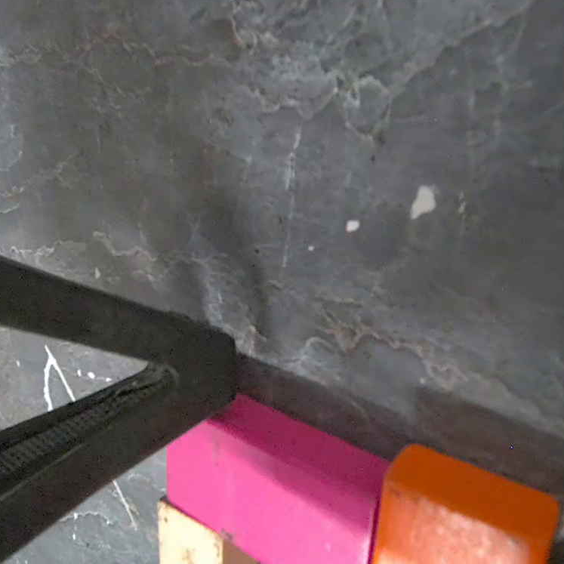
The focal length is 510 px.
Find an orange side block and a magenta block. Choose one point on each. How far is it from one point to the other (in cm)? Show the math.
Orange side block: pixel (467, 528), depth ≈ 8.6 cm
Magenta block: pixel (266, 479), depth ≈ 11.0 cm
Gap in the image plane ≈ 3.8 cm
Depth gap = 11.0 - 8.6 = 2.4 cm
Distance = sqrt(gap in the image plane^2 + depth gap^2) = sqrt(3.8^2 + 2.4^2) = 4.5 cm
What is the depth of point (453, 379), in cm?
9.9
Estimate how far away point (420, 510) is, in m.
0.091
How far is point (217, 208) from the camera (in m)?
0.126
